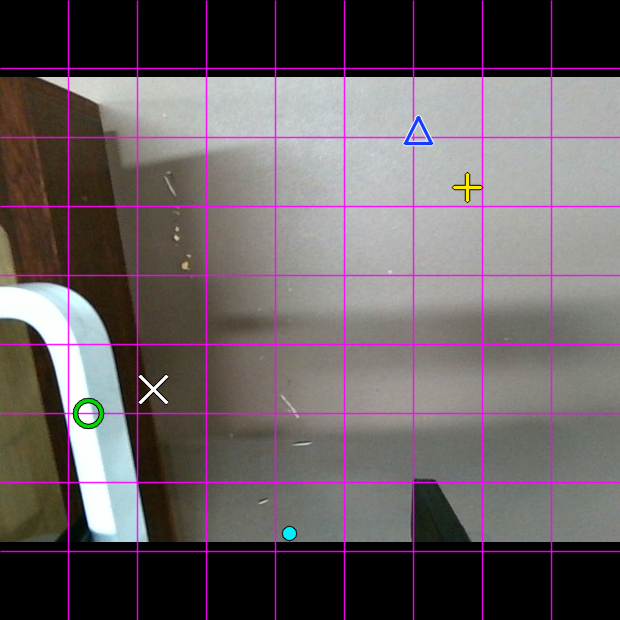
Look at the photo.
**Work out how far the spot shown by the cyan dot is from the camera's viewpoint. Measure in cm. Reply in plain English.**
From the viewpoint of this photo, the spot shown by the cyan dot is 28.2 cm away.

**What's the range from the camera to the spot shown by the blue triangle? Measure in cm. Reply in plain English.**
The z-distance from the camera to the spot shown by the blue triangle is 23.0 cm.

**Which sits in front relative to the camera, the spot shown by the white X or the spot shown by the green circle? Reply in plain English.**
Between the spot shown by the white X and the spot shown by the green circle, the lens is nearest to the spot shown by the green circle.

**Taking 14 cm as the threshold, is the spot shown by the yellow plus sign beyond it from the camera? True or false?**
true

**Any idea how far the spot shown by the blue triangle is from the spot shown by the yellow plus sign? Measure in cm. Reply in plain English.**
Going straight from the spot shown by the blue triangle to the spot shown by the yellow plus sign covers 3.7 cm.

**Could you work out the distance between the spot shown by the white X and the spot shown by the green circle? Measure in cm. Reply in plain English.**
The Euclidean distance from the spot shown by the white X to the spot shown by the green circle measures 18.2 cm.

